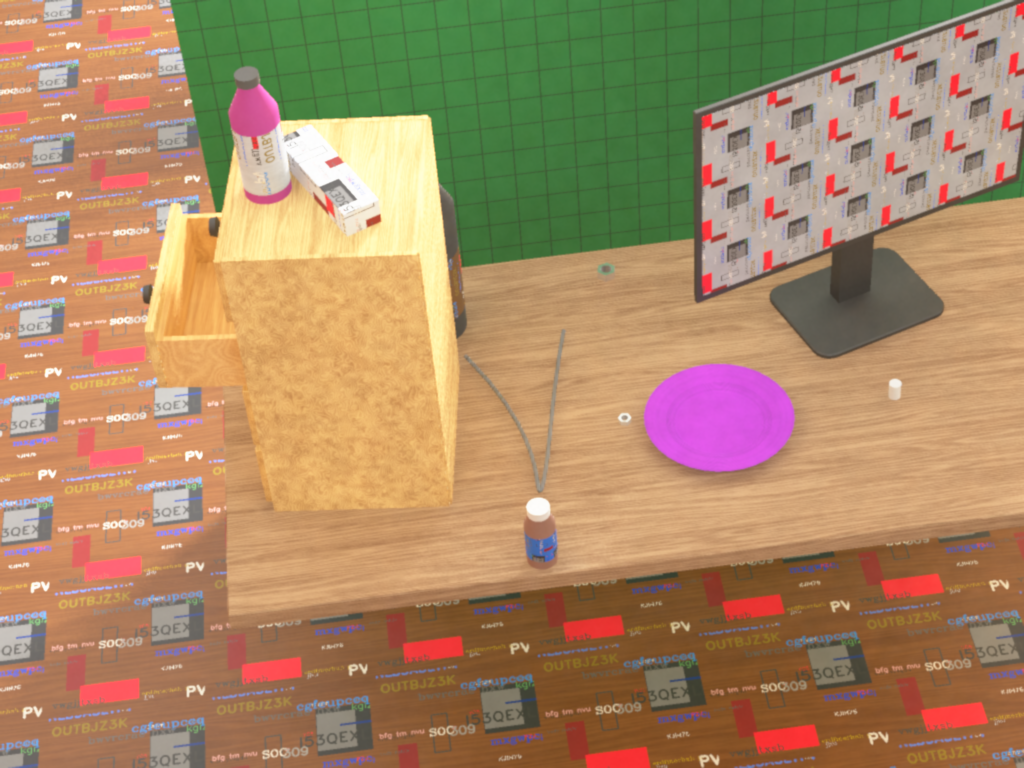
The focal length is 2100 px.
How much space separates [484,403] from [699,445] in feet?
1.056

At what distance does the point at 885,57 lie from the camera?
111.08 inches

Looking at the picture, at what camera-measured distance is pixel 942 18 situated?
3.323 m

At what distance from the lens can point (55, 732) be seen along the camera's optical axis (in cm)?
352.8

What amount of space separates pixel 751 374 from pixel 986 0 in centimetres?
76.9

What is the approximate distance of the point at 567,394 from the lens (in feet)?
9.974

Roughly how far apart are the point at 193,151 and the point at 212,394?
2.535 feet

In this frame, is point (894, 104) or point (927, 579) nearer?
point (894, 104)

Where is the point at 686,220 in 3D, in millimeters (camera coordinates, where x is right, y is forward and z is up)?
(296, 3557, 277)

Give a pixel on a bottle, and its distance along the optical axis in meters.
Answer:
[259, 140], 2.591 meters

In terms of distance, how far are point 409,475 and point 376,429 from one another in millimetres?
98

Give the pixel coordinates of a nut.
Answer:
[608,269]

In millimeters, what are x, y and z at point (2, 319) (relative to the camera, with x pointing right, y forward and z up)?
(-1037, 4274, 131)

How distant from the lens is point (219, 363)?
2732 millimetres

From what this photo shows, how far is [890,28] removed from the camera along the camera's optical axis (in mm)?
3325

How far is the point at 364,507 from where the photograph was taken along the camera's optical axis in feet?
9.534

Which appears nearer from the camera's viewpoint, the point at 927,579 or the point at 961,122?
the point at 961,122

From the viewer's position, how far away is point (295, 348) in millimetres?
2693
